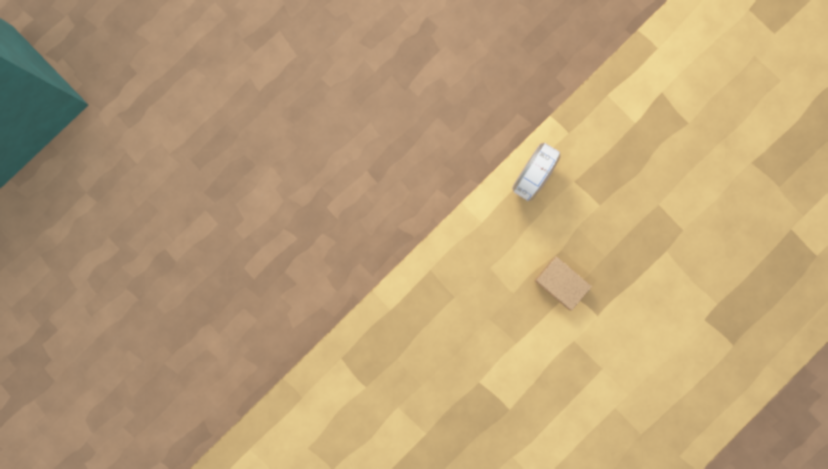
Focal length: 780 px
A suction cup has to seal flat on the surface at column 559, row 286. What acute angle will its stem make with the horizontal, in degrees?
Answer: 90°
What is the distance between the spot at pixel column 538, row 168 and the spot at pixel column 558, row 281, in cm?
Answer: 17.7 cm
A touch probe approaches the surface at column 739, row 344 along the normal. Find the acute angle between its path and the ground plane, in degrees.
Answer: 90°
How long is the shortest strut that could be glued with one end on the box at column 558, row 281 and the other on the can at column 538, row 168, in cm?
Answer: 9.2 cm
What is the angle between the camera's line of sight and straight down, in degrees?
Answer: 4°
